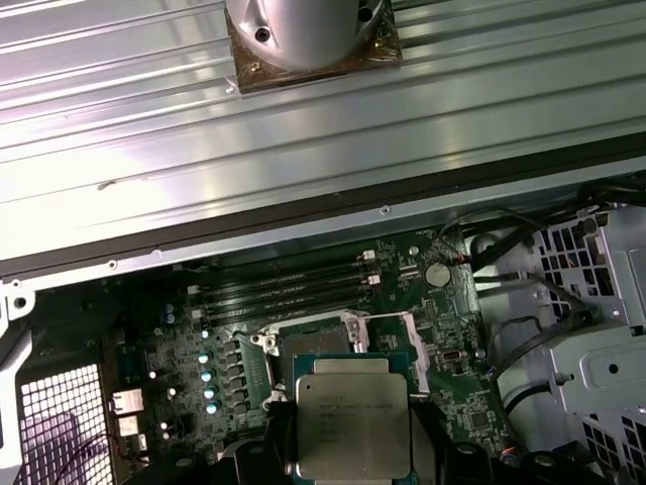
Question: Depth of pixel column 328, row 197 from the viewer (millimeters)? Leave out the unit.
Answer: 197

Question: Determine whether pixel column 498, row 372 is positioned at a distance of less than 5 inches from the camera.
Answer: No

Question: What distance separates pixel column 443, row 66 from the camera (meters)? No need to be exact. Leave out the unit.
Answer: 0.38

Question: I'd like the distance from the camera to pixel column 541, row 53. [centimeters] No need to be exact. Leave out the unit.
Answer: 38

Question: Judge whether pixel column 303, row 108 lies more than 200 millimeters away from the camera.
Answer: Yes

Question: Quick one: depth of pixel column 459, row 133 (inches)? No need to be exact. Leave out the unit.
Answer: 15

